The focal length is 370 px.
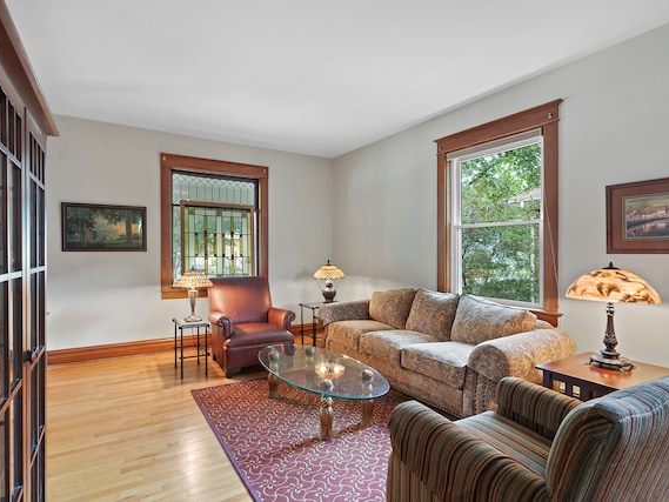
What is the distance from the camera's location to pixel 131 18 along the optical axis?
235 centimetres

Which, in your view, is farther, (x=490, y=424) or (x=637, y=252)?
(x=637, y=252)

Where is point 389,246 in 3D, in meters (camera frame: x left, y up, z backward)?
(-0.70, 0.06, -4.77)

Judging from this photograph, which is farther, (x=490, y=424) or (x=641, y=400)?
(x=490, y=424)

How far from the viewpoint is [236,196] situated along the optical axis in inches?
203

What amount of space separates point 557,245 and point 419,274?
1.55 m

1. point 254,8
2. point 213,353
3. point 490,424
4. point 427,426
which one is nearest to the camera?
point 427,426

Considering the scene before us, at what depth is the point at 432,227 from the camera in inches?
164

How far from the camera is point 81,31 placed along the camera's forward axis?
8.13 feet

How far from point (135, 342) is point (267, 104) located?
10.4ft

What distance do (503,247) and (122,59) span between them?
3.63 metres

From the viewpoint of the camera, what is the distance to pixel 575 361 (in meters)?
2.49

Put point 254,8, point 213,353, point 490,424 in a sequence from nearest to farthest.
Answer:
point 490,424
point 254,8
point 213,353

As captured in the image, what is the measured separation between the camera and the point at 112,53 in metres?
2.75

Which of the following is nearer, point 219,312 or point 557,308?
point 557,308

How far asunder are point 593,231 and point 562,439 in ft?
7.43

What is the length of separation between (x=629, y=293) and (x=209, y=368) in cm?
370

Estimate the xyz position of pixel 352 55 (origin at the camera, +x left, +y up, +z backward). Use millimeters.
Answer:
(-132, 1482, -2829)

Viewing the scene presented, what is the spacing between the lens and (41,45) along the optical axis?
8.63 ft

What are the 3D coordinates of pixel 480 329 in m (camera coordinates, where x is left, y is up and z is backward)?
(-1.20, -0.65, -3.10)

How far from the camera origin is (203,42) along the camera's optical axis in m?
2.63

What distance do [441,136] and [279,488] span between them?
356cm

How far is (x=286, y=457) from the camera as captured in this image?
89.8 inches
